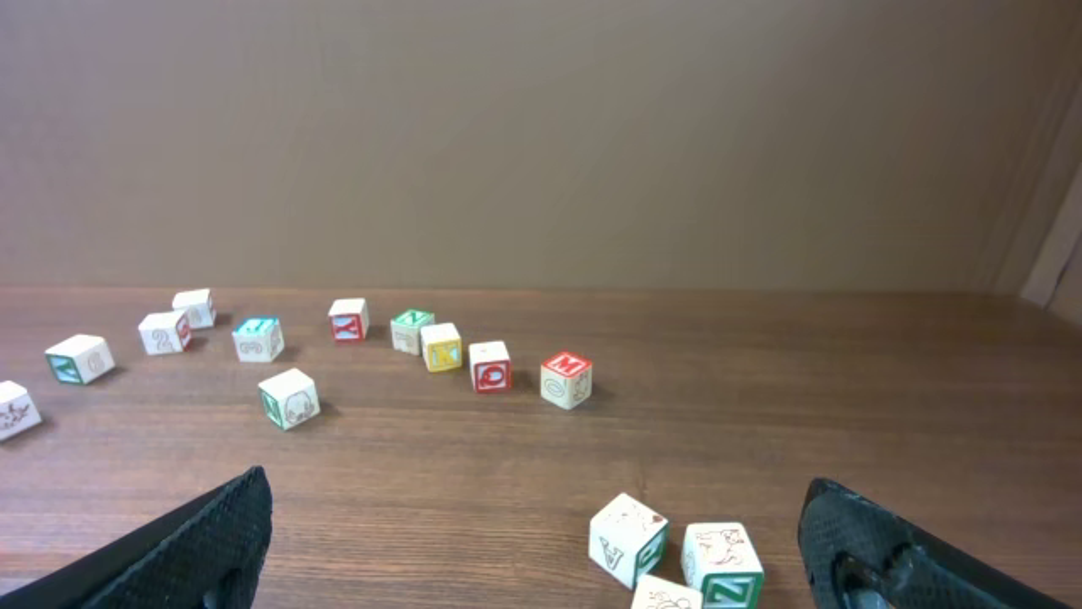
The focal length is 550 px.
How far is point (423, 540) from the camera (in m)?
0.319
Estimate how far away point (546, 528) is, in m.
0.326
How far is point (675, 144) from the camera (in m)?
0.570
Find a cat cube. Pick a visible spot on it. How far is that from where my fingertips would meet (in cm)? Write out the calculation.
Where the fingertips would meet: pixel (534, 504), depth ~ 9.5 cm
Cat cube: pixel (629, 526), depth ~ 28.9 cm
Forward = object depth - fingertip depth = 28.9 - 9.5 = 19.4 cm
Right of the fingertips ~ 5.0 cm
Down from the fingertips ~ 8.3 cm
Distance = sqrt(forward**2 + right**2 + down**2) = sqrt(19.4**2 + 5.0**2 + 8.3**2) = 21.7 cm
